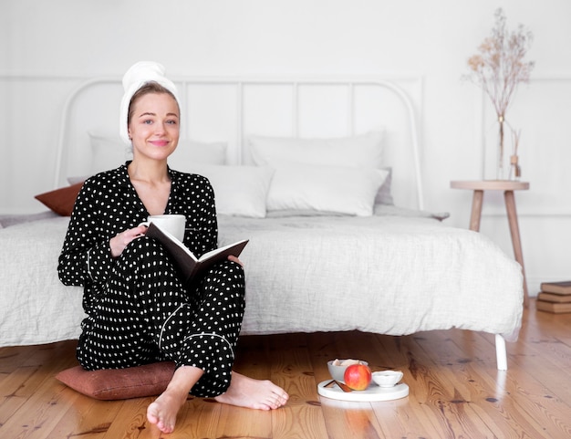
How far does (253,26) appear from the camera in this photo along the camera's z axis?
4.09m

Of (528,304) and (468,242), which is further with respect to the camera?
(528,304)

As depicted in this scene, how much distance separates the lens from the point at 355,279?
2432 millimetres

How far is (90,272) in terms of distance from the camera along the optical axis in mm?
2184

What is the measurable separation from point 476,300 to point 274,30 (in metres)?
2.15

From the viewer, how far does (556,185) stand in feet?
14.1

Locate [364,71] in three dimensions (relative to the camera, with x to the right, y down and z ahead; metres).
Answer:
(0.41, -0.77, 4.14)

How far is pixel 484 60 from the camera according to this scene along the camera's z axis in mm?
4113

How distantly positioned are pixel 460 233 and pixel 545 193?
6.52 ft

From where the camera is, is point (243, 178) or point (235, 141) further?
point (235, 141)

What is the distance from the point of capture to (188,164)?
3.50 metres

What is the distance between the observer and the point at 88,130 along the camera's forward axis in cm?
406

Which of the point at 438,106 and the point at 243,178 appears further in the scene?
the point at 438,106

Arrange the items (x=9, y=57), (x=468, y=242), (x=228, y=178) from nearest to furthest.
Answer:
(x=468, y=242), (x=228, y=178), (x=9, y=57)

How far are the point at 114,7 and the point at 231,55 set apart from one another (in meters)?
0.63

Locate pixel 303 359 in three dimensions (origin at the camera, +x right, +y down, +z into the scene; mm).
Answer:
(60, 474, 2719)

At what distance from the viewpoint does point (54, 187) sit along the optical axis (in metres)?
3.96

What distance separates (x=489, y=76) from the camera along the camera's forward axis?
4164 mm

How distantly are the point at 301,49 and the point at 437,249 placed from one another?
1.96 metres

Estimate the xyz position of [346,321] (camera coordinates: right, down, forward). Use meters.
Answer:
(0.18, 0.31, 2.44)

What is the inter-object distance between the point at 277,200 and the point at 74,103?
1297 millimetres

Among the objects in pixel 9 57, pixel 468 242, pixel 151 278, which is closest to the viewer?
pixel 151 278

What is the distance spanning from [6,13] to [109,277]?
2403 mm
